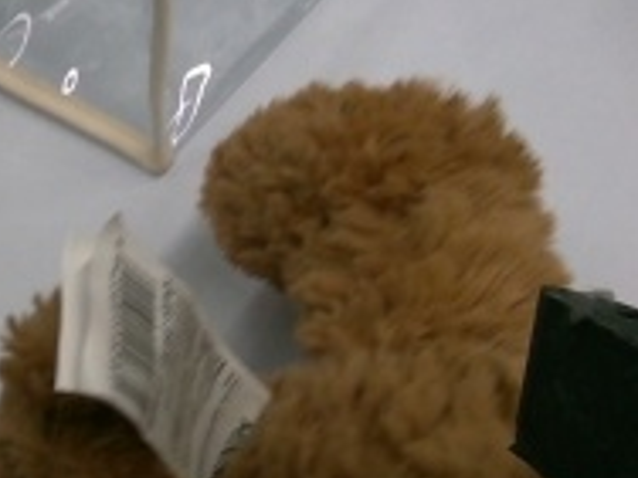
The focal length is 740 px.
Given the spot at pixel <184, 45> and the spot at pixel <283, 188>, return the one closer to the camera.
That would be the spot at pixel <283, 188>.
Can you see whether the spot at pixel <415, 55> or the spot at pixel <554, 425> is farther from the camera?
The spot at pixel <415, 55> is deeper.
Tell me how far into the scene the spot at pixel <79, 55> sits, measured from the camera.
32.3 cm.
